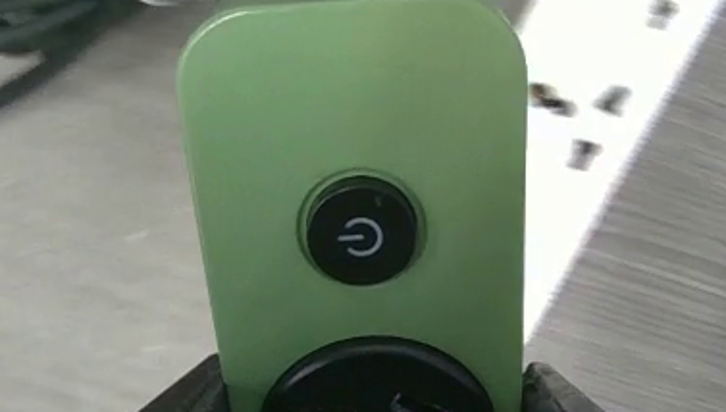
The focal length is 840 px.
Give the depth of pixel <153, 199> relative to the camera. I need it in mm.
291 millimeters
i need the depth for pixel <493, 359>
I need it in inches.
4.7 inches
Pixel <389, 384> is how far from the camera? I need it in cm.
11.6 centimeters
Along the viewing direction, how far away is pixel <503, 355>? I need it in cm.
11.9 centimeters
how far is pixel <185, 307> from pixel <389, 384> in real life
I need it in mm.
188 millimeters
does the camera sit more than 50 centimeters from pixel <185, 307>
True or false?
false
